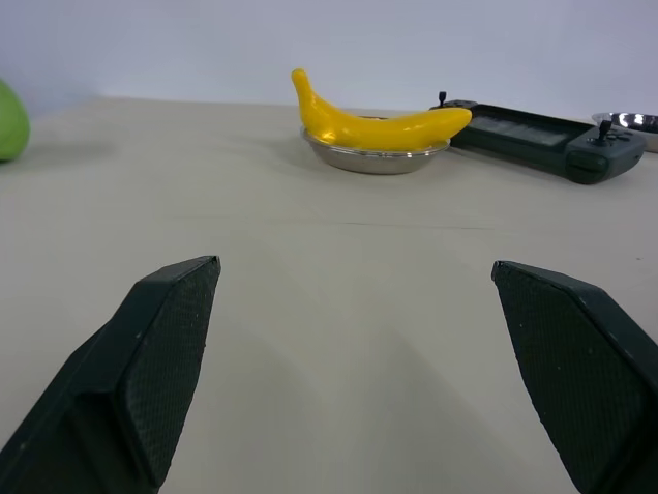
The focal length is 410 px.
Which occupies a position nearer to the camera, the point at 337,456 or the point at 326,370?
the point at 337,456

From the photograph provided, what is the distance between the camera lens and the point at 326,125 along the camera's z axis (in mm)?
416

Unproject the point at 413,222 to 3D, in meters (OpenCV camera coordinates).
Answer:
(0.061, -0.018, 0.298)

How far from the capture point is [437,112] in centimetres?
37.8

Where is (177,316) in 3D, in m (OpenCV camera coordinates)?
(-0.028, 0.013, 0.074)

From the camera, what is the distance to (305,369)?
16.1cm

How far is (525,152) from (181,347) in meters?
0.427

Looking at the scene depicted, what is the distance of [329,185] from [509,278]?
271mm

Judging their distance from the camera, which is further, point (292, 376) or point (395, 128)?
point (395, 128)

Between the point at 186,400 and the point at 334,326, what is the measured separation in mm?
113

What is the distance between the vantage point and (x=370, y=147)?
0.399 metres

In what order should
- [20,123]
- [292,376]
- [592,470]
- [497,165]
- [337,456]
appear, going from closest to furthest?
[592,470] < [337,456] < [292,376] < [20,123] < [497,165]

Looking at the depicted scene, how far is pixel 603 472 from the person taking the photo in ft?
0.208

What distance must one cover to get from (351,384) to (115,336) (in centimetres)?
10.9

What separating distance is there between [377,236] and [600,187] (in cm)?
25.9

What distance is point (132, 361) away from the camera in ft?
0.194

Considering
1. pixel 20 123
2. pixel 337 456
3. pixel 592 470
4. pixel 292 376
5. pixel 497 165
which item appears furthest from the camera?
pixel 497 165

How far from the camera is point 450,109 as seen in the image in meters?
0.378

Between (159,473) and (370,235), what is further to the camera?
(370,235)

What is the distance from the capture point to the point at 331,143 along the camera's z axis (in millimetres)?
414

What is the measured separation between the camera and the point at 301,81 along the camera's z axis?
1.404 ft

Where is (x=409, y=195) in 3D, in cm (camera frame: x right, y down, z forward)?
(6.7, -4.4, 34.5)

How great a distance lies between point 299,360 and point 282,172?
245mm
